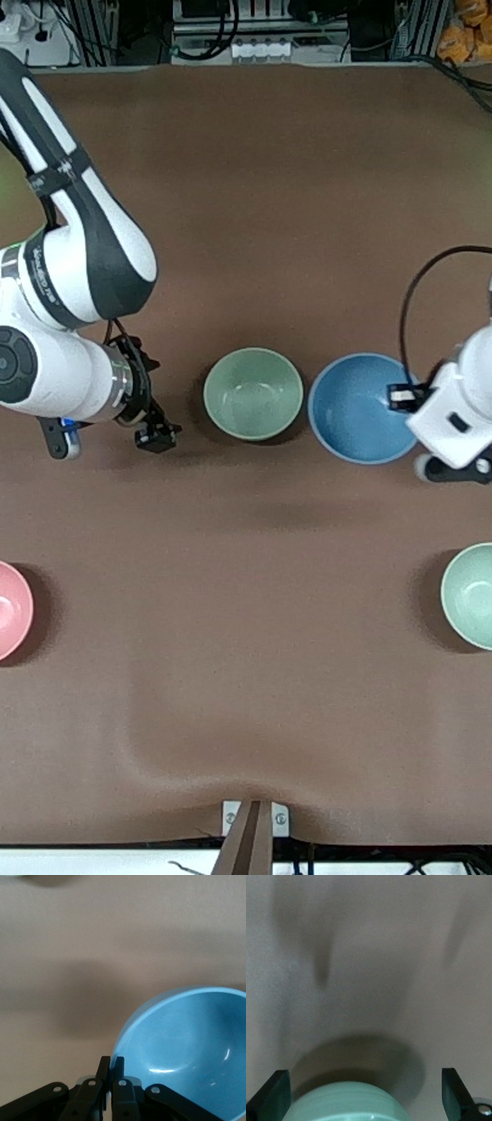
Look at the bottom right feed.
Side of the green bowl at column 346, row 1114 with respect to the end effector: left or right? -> left
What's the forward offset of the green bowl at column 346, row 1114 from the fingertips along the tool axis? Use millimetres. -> 21
